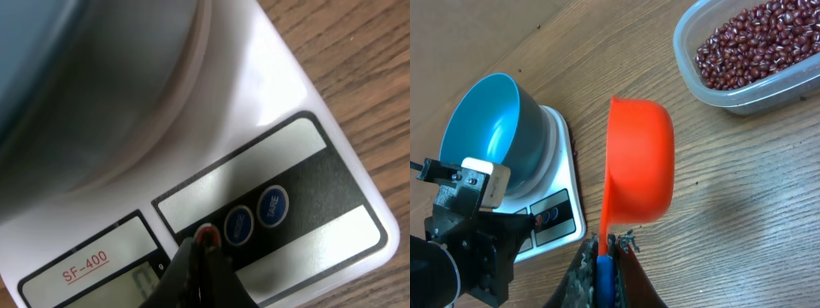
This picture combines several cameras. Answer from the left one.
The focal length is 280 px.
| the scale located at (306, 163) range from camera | 3.8 inches |
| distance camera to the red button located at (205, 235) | 4.1 inches |
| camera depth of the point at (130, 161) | 4.1 inches |
